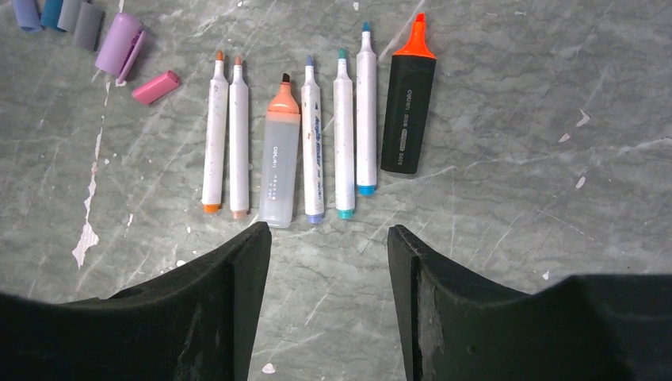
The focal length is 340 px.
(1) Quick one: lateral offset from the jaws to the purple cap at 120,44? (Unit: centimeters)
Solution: 14 cm to the left
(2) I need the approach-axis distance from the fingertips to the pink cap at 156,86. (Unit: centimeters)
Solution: approx. 12 cm
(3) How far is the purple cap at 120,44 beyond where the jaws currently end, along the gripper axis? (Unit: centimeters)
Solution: approx. 13 cm
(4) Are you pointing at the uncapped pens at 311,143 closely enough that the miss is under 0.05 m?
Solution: yep
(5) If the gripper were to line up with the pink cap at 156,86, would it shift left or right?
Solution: left
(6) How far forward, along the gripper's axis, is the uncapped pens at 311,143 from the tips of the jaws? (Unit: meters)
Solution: approx. 0.09 m
